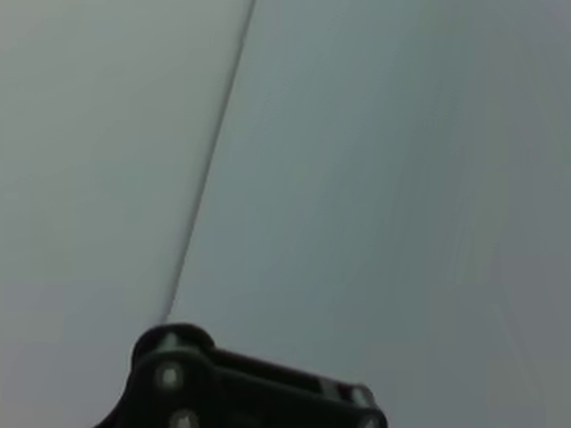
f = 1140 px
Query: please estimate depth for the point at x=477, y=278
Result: The depth is 28.4 inches.
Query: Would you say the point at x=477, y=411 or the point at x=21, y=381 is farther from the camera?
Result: The point at x=21, y=381.
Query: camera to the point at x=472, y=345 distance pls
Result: Estimated at 27.7 inches.
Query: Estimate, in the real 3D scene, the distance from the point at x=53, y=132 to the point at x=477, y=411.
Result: Looks like 15.7 inches.
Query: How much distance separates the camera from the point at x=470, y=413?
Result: I'd estimate 27.0 inches.
